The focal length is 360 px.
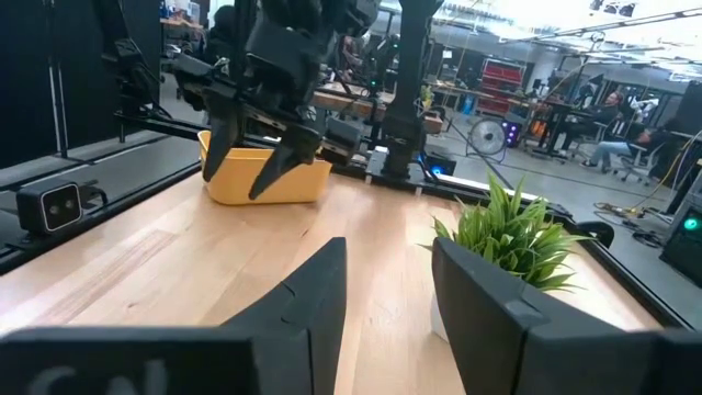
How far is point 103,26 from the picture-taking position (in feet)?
2.34

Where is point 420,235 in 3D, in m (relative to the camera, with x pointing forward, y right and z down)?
(0.561, 0.110, 0.059)

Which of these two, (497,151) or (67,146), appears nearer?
(67,146)

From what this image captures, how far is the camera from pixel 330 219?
54.9 centimetres

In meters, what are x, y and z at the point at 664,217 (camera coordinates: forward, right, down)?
(3.170, 2.809, 0.182)

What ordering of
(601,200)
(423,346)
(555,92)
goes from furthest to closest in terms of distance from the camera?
1. (555,92)
2. (601,200)
3. (423,346)

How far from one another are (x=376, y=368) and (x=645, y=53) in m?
4.66

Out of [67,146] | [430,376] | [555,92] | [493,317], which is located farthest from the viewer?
[555,92]

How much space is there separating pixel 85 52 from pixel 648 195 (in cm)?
512.7

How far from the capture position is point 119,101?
0.80 meters

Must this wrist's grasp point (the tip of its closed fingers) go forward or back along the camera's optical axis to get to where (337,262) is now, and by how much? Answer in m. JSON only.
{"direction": "back", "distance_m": 0.023}

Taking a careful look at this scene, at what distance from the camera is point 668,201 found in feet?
11.14

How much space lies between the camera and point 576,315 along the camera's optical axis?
6.2 centimetres

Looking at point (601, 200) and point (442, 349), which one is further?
point (601, 200)

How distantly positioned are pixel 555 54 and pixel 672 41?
1.00m

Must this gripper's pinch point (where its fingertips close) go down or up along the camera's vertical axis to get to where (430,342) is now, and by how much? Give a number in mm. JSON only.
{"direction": "down", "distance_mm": 122}

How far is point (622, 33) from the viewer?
11.495 feet

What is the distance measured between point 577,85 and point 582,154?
76.1 cm

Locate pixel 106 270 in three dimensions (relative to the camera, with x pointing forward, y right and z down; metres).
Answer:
(0.350, -0.240, 0.072)

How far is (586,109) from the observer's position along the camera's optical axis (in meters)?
3.85

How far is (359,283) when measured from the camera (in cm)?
41.1

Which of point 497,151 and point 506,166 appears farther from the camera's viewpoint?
point 497,151

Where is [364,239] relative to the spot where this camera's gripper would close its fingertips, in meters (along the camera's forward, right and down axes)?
(0.401, 0.010, 0.041)

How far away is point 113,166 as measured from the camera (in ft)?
1.87

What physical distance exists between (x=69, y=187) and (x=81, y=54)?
9.157 ft

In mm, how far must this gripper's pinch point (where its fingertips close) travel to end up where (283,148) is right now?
230

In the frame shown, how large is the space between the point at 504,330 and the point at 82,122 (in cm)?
334.1
